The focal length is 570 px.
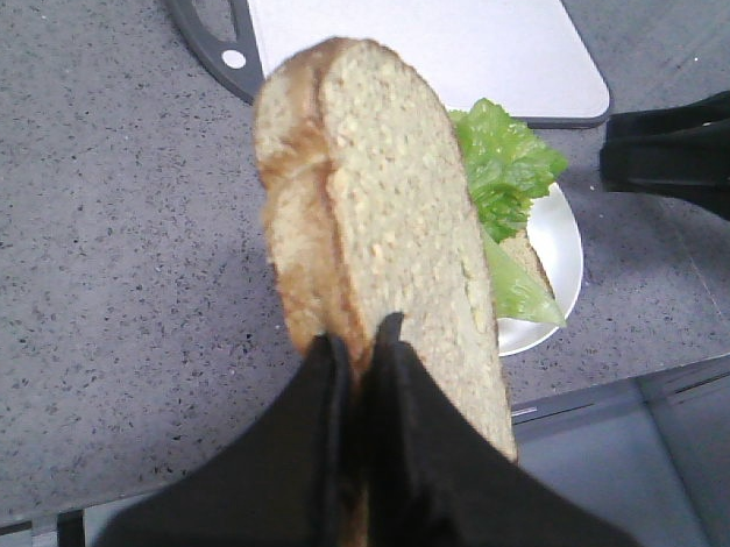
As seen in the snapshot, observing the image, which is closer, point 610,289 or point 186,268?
point 186,268

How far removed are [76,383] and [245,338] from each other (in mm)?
80

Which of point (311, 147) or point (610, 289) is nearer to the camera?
point (311, 147)

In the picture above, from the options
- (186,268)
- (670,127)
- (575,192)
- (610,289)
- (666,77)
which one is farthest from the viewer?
(666,77)

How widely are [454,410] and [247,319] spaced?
0.228 meters

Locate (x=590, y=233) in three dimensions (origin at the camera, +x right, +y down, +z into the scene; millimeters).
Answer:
(165, -29, 417)

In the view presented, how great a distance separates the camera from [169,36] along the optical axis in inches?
14.73

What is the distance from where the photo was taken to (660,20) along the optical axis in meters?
0.586

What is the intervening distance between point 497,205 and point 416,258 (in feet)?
0.727

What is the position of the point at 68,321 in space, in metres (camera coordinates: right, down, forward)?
(-0.143, 0.023, 0.279)

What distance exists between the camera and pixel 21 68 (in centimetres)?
33.0

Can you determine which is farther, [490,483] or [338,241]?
[338,241]

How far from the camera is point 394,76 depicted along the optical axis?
0.144 m

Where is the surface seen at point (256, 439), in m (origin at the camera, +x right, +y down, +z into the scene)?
(-0.015, 0.023, 0.081)

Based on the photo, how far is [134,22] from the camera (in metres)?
0.370

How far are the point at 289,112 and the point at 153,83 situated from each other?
0.273 m

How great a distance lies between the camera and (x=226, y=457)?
0.075 m

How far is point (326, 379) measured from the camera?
0.101 meters

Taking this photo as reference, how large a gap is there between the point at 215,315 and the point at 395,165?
0.192 m

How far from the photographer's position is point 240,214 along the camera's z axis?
33.3 cm

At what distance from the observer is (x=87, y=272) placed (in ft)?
0.957

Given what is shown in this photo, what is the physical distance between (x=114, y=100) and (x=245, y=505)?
0.335 m

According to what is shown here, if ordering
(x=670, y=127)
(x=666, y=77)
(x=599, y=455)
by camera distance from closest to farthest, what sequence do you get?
(x=670, y=127), (x=666, y=77), (x=599, y=455)
